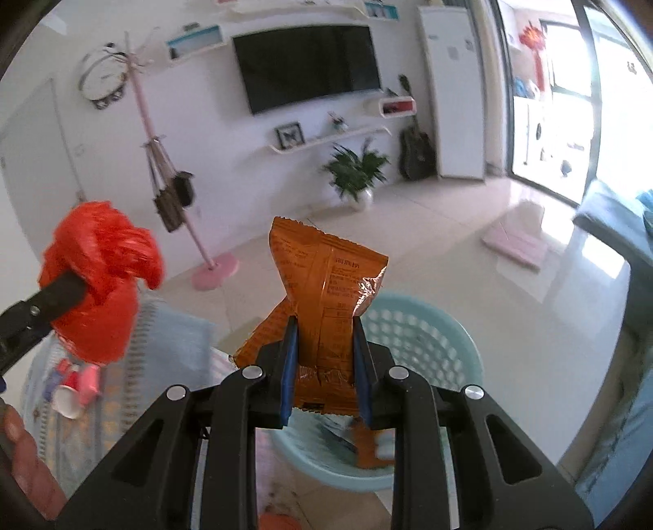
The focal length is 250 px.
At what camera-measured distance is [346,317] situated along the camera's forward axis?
0.380ft

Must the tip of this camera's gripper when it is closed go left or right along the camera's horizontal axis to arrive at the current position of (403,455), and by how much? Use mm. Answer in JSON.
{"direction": "right", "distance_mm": 19}

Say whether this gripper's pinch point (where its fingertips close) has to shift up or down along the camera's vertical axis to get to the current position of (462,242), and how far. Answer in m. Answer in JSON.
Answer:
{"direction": "up", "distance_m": 0.118}

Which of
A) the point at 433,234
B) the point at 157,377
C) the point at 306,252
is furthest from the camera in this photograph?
the point at 433,234

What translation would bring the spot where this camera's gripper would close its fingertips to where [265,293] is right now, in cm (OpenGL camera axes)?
(-35.0, -12.5, -128.1)

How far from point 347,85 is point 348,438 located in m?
2.043

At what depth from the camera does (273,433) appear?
0.726 ft

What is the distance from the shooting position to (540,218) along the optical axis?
0.794 m

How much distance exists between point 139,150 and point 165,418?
6.117 feet

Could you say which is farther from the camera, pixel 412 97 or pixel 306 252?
pixel 412 97

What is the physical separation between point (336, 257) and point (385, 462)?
383mm

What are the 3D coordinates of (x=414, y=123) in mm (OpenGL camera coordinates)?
(812, 1311, -1960)

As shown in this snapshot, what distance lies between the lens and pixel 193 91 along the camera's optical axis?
1.177 meters

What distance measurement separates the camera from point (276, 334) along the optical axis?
124 mm

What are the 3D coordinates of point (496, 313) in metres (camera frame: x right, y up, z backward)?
(0.441, -0.125, -0.540)

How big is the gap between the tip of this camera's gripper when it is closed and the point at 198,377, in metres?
0.186

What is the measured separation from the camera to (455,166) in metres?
2.023

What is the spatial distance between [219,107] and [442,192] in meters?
1.872

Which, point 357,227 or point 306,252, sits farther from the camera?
point 357,227

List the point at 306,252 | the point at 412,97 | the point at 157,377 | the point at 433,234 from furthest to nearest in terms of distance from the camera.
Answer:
the point at 412,97
the point at 433,234
the point at 157,377
the point at 306,252

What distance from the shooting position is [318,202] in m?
2.013

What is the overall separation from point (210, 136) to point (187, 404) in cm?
177.8

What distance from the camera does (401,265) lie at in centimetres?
136.5

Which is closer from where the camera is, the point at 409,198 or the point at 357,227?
the point at 357,227

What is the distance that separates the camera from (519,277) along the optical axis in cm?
60.4

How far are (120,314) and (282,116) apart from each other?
1812 millimetres

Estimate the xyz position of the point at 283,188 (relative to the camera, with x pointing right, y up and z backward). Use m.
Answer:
(-0.328, 0.586, -1.827)
